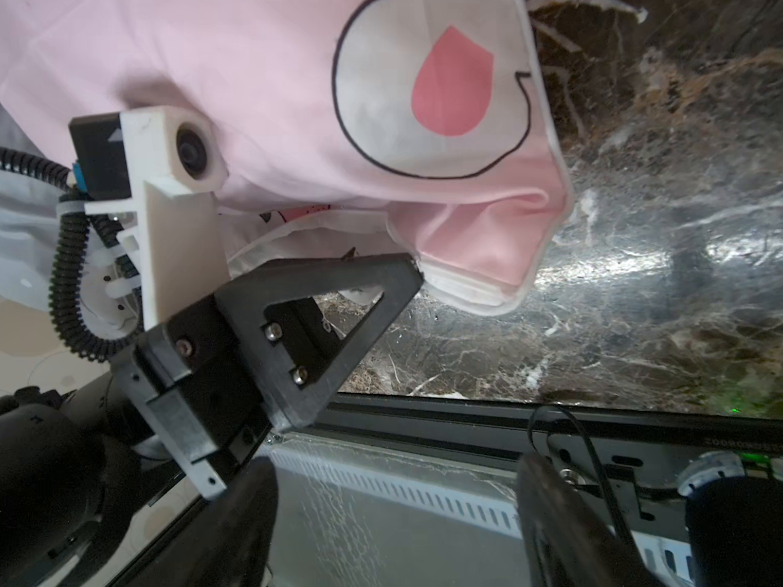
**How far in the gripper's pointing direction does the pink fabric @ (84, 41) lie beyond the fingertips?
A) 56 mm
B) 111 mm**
B) 111 mm

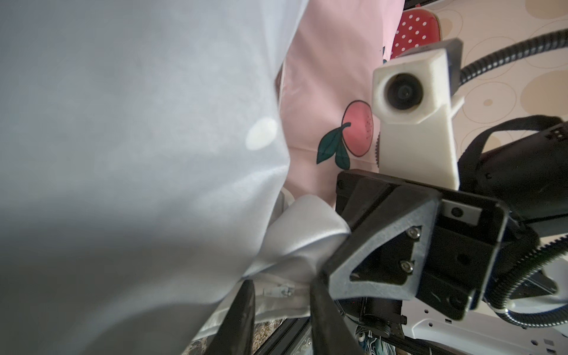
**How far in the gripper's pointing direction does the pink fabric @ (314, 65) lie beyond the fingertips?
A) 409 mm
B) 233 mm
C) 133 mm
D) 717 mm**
C) 133 mm

